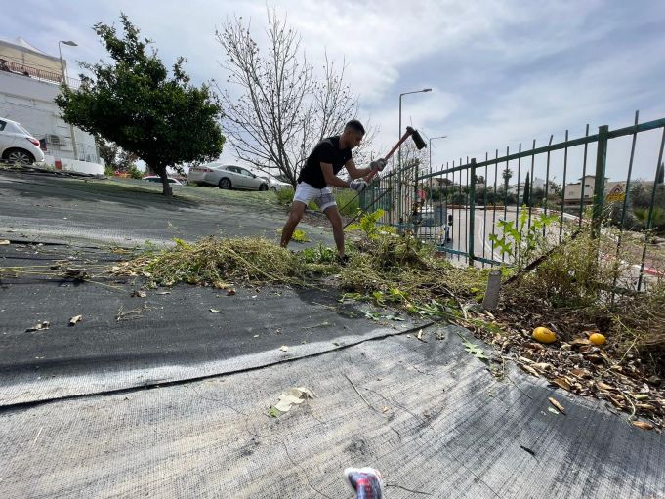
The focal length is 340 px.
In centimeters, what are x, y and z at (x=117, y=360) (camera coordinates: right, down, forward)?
(-95, 49, 150)

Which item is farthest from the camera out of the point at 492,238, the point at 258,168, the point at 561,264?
the point at 258,168

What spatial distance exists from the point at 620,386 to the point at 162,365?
229 centimetres

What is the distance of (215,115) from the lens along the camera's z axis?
33.3 feet

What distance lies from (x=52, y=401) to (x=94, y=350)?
1.05ft

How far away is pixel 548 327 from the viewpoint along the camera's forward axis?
239 centimetres

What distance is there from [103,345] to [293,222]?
2.36 metres

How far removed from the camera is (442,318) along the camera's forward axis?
2441 millimetres

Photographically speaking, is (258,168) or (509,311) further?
(258,168)

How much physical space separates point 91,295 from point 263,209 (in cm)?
808

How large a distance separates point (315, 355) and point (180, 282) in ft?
4.44

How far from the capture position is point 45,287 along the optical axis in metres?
2.09

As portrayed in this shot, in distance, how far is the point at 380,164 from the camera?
4.11 m

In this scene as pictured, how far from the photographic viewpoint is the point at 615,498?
1.17 m

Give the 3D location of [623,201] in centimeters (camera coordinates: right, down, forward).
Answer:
(219, -36, 257)

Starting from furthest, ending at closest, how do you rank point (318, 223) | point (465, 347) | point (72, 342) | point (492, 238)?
point (318, 223)
point (492, 238)
point (465, 347)
point (72, 342)

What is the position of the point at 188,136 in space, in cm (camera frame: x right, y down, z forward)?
(-402, -318, 954)

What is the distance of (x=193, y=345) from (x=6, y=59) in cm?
4365

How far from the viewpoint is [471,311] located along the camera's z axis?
2611 millimetres

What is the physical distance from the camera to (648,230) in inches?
89.9

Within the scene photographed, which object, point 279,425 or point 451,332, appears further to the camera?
point 451,332

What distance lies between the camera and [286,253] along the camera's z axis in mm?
3299

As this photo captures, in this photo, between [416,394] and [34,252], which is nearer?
[416,394]
